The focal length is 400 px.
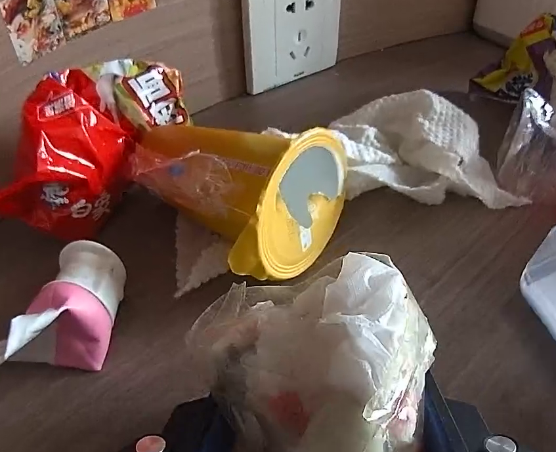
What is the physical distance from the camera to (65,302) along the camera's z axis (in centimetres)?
11.6

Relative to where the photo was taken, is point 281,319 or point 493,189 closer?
point 281,319

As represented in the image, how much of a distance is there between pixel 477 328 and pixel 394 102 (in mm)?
120

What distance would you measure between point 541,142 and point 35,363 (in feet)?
0.807

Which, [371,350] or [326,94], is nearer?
[371,350]

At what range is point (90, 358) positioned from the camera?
0.423 feet

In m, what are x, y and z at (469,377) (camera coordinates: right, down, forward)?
(0.066, 0.052, 0.122)

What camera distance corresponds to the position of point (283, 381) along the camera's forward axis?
0.075 metres

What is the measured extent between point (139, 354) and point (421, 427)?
0.338ft

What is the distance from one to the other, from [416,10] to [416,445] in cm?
37.7

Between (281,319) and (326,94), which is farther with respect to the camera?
(326,94)

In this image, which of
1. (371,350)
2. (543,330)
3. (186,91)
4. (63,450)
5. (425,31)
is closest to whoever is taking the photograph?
(371,350)

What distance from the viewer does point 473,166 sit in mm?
182

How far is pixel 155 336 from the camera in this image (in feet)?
0.468

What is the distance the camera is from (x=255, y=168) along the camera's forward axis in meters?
0.129

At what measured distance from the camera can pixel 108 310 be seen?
13.2 centimetres

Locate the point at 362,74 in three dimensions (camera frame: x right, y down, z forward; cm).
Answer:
(6.3, -12.0, 29.7)

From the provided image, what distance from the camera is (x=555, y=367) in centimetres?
11.9

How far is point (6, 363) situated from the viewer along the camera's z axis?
0.136 meters

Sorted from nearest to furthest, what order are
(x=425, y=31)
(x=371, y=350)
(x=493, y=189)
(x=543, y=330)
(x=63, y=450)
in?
(x=371, y=350) < (x=63, y=450) < (x=543, y=330) < (x=493, y=189) < (x=425, y=31)

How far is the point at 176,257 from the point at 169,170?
3.9 cm

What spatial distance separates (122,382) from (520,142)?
0.672ft

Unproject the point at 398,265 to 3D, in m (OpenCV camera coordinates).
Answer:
(0.049, 0.016, 0.160)
